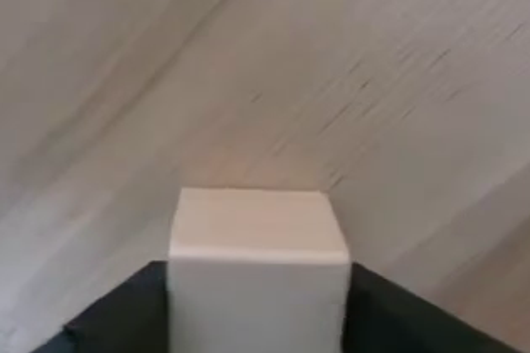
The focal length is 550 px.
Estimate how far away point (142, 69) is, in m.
0.108
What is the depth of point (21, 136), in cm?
11.4
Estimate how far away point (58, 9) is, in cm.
10.4
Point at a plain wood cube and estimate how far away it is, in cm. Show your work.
Pixel: (258, 286)
Edges: (168, 285), (346, 292)
Apparent span = sqrt((346 - 168)^2 + (292 - 285)^2) = 178 px
Real span: about 3.1 cm
Distance from the camera = focal length * real span / apparent span = 550 * 3.1 / 178 = 9.6 cm
